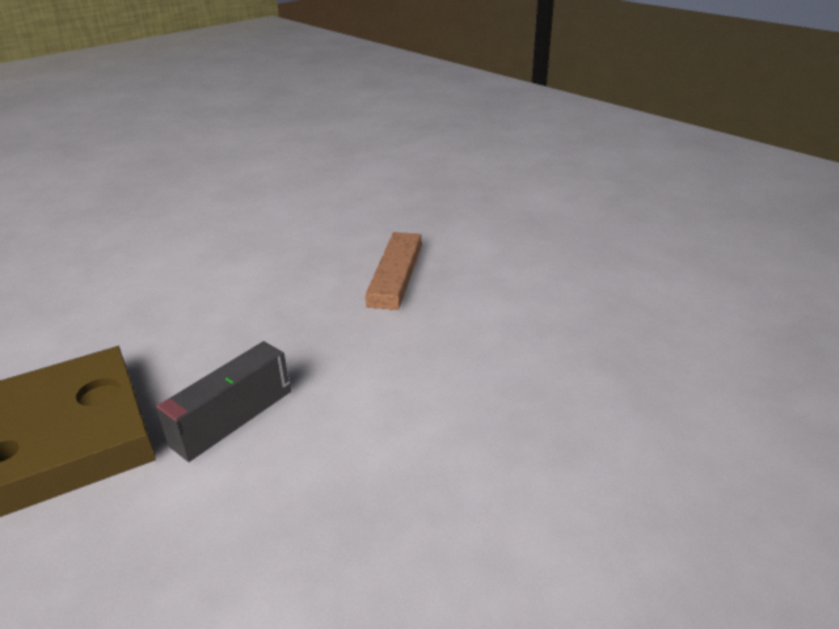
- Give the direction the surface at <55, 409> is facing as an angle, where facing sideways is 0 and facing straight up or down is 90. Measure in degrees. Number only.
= 90
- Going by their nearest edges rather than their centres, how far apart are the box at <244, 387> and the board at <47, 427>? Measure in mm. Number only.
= 7
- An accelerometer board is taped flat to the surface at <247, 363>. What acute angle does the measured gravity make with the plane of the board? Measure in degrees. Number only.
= 90
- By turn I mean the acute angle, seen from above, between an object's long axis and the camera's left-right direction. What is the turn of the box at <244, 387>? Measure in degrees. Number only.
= 51
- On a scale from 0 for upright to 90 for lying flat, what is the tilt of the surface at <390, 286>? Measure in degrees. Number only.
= 90
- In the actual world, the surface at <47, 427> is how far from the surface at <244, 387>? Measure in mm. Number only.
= 92
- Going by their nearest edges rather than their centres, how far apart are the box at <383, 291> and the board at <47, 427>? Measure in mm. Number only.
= 142
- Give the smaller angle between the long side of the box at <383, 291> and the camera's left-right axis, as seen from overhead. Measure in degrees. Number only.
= 80
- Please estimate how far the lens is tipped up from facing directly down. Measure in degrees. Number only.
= 55
